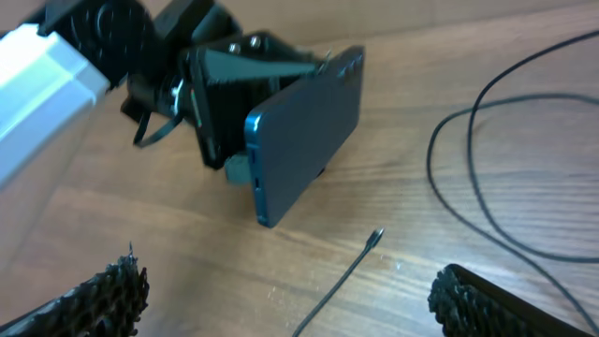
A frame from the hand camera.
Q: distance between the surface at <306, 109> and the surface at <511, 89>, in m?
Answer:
0.363
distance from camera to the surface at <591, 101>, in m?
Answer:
0.356
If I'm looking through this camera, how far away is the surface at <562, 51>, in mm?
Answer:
394
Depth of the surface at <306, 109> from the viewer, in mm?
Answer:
181
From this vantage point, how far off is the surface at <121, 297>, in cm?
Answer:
8.2
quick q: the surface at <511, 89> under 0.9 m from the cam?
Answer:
yes
